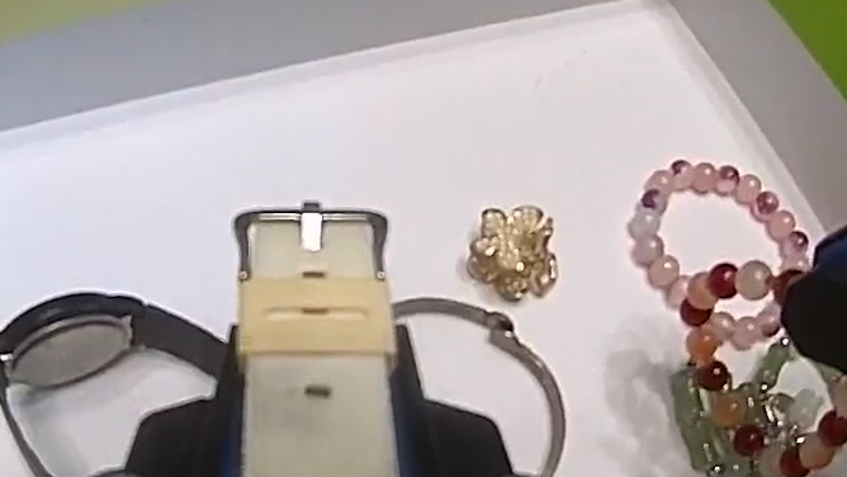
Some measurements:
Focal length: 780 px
Query: A robot must accept the correct claim about distance to the camera. Which does it accept: the gold brooch at (515, 251) is nearer or the cream watch at (316, 346) is nearer?
Result: the cream watch is nearer
Query: Shifting my gaze from the gold brooch at (515, 251) to the black watch at (75, 359) in this shot, do my eyes move left or right?
Result: left
Query: If the gold brooch at (515, 251) were nudged slightly leftward in the image, would it get farther sideways from the cream watch at (316, 346)?
Result: no
Query: Moving straight at a fixed speed, which of the black watch at (75, 359) or the cream watch at (316, 346) would take the camera more seconds to touch?
Result: the black watch
Query: If this picture were projected onto a translucent screen, which side would the black watch at (75, 359) be on for someone watching from behind it: right or left?
Result: right
